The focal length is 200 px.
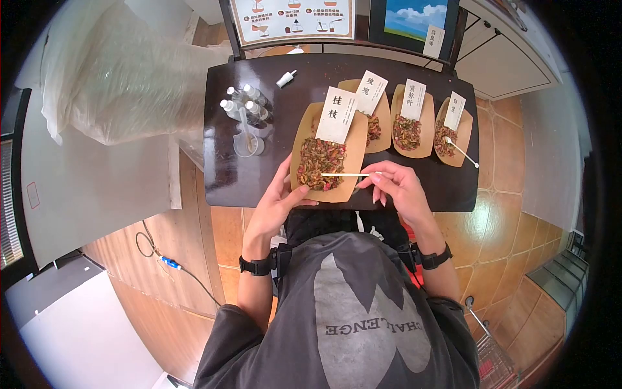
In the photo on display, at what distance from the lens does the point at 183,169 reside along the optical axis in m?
1.105

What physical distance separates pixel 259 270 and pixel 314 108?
0.299 meters

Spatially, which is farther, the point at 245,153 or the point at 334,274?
the point at 245,153

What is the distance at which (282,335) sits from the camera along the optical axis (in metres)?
0.224

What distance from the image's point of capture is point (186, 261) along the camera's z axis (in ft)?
4.176

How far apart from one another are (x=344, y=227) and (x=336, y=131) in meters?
0.229

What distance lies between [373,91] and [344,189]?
0.238 m

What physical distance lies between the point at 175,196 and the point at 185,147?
335 millimetres

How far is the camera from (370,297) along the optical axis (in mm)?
236

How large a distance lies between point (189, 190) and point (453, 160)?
51.28 inches

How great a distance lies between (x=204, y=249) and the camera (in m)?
1.224

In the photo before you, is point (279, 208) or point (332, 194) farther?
point (332, 194)

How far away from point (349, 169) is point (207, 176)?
0.349 meters

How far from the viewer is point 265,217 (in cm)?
31.2

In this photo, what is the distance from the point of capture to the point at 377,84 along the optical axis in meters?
0.354

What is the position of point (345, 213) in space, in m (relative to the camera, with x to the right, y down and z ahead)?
(0.123, 0.028, 0.477)

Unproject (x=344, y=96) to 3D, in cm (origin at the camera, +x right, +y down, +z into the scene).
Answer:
(8.0, -17.2, 28.5)

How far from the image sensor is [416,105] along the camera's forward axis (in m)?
0.367

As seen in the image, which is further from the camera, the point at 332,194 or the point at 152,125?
the point at 152,125

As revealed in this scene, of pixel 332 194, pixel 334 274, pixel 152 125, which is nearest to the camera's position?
pixel 334 274

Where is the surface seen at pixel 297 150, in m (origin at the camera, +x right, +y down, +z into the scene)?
(0.004, -0.087, 0.331)

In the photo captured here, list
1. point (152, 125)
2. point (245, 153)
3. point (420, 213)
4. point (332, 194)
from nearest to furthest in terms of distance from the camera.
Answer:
point (420, 213)
point (332, 194)
point (245, 153)
point (152, 125)

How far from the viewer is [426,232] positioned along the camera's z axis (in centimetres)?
26.9
